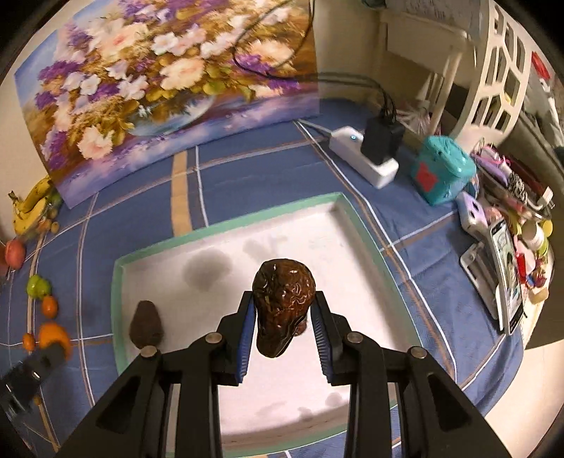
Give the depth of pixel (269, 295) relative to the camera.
4.2 inches
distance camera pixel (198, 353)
2.7 inches
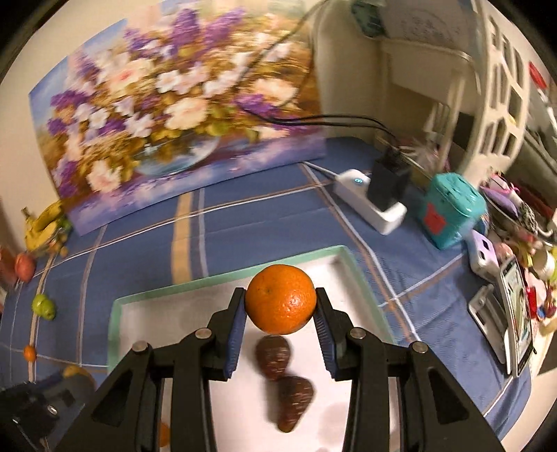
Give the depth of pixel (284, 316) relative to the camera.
3.9 inches
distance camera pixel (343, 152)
16.9 inches
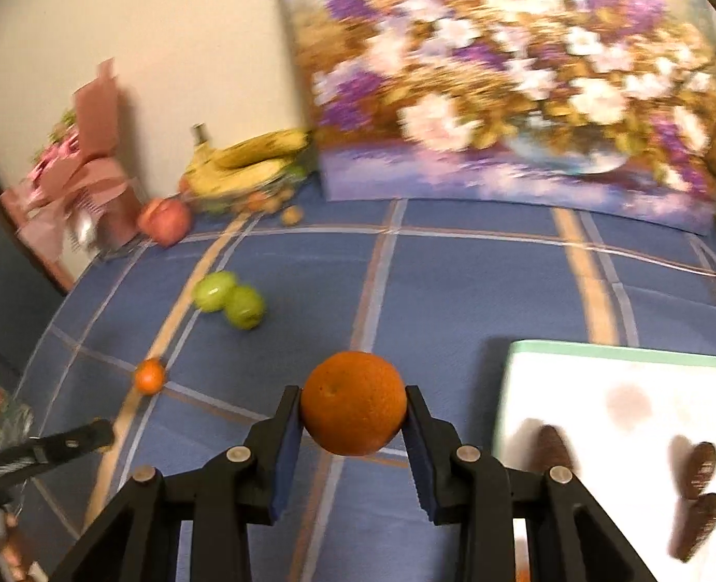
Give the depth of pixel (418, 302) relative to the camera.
10.9 inches
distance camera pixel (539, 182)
12.7 inches
